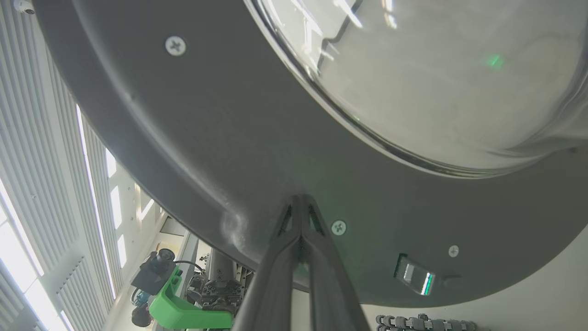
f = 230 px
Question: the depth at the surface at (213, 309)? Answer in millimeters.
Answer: 394mm

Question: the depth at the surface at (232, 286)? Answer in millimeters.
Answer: 416mm

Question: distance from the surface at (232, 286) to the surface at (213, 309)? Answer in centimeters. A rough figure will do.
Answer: 5cm

